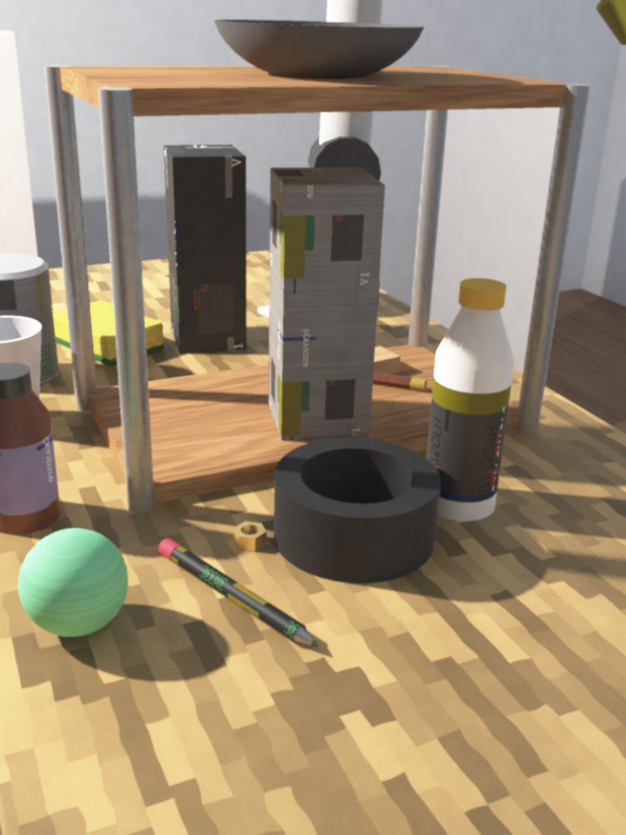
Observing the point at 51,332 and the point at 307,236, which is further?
the point at 51,332

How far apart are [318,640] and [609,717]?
0.525 ft

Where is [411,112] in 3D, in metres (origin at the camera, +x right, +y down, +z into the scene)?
(0.394, -1.226, 3.557)

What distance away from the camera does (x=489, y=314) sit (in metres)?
0.578

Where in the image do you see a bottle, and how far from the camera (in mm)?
(471,403), 590 mm

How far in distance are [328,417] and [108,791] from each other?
35.5 cm

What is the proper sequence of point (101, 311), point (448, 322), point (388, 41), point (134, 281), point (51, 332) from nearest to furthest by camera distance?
point (134, 281)
point (388, 41)
point (51, 332)
point (101, 311)
point (448, 322)

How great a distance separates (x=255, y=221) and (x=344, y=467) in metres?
2.945

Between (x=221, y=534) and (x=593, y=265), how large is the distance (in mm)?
3975

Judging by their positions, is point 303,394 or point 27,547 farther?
point 303,394

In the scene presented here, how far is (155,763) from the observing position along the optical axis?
0.421 m

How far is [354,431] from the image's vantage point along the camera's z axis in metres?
0.709

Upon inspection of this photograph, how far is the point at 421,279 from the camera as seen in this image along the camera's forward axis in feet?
2.862

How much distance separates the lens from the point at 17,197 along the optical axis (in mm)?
2155

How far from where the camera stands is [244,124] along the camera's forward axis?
10.754 feet

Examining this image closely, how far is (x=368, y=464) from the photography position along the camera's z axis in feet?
2.048

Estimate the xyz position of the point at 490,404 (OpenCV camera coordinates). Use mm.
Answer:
(118, -9, 591)

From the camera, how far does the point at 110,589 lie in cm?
48.2

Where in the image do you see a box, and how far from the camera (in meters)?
[206, 246], 0.867 meters
